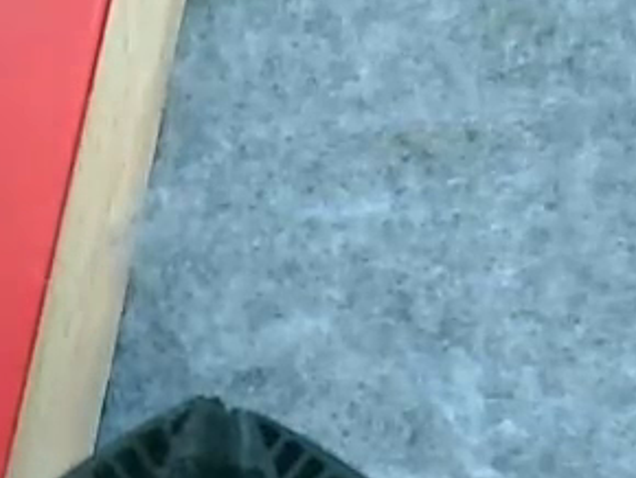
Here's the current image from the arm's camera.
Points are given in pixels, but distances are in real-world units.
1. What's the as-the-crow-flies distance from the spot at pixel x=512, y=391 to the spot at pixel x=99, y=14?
8 cm
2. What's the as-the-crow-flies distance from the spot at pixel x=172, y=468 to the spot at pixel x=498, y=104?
8 cm
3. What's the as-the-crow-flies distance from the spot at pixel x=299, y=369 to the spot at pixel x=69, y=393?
3 cm
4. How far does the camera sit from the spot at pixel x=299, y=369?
14 cm
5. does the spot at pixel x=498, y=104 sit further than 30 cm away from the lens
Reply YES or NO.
NO
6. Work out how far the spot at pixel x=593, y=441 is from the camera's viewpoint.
14 cm
